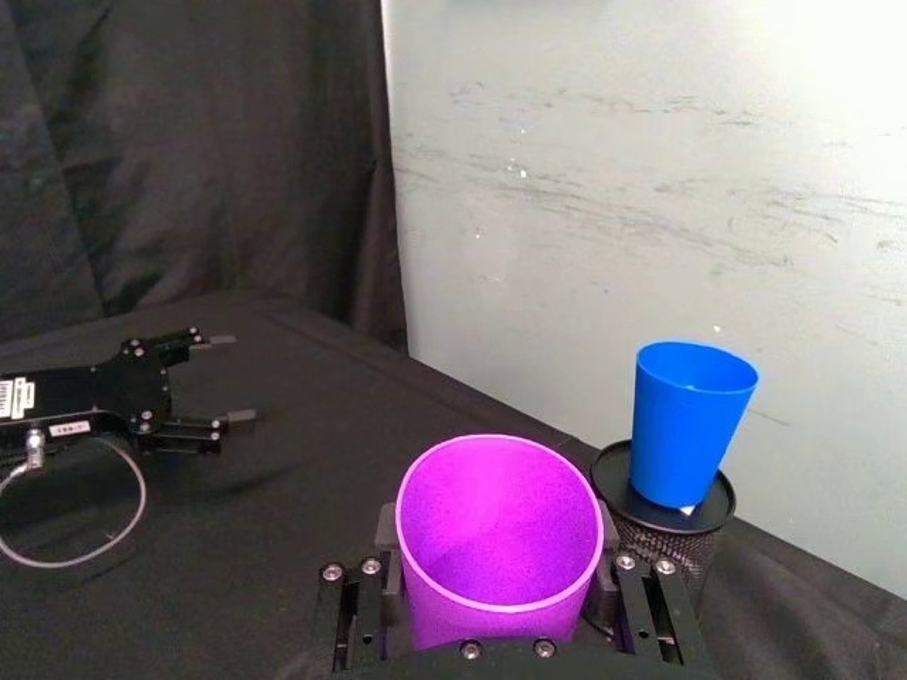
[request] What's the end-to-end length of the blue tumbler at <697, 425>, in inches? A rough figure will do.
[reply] 4 inches
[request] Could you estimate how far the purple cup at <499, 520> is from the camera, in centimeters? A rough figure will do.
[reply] 17 centimeters
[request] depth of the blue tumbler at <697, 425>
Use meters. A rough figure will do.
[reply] 0.29 meters
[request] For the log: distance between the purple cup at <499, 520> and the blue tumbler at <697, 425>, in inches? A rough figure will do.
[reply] 6 inches
